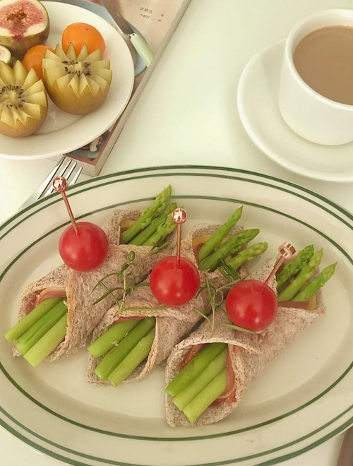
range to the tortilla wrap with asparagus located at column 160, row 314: 0.406 meters
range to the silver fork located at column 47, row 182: 0.448 meters
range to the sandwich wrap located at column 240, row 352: 0.397 meters
